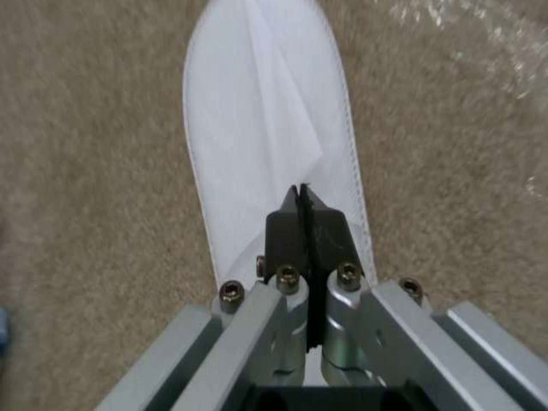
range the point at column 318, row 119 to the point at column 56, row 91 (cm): 20.9
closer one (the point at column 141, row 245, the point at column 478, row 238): point at column 478, row 238
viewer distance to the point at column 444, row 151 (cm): 16.8
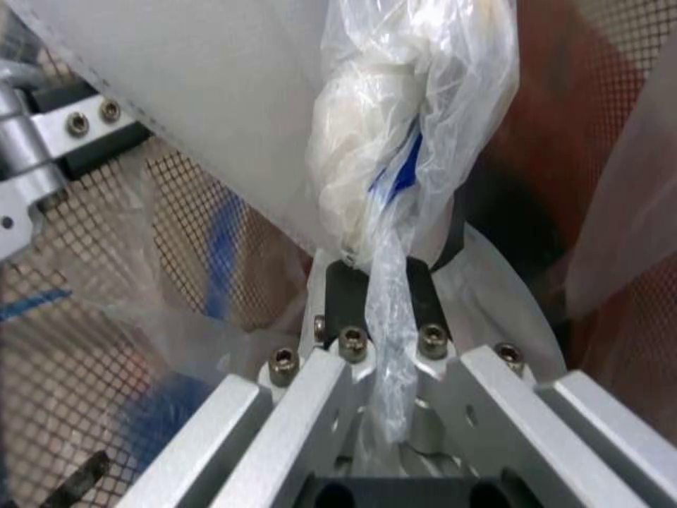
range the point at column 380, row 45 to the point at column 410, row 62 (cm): 1.0
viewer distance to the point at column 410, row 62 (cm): 10.1
